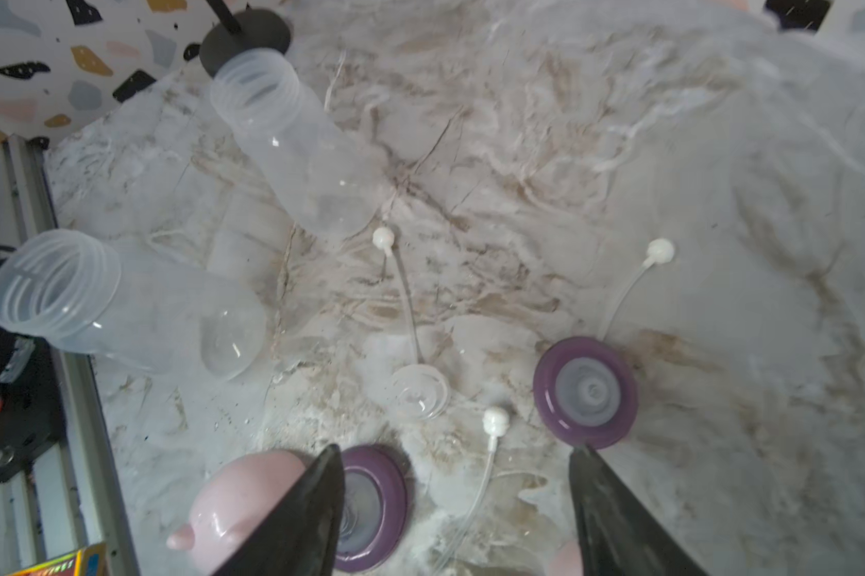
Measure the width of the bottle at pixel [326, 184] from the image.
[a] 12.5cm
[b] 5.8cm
b

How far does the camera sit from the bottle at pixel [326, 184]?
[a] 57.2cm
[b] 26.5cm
b

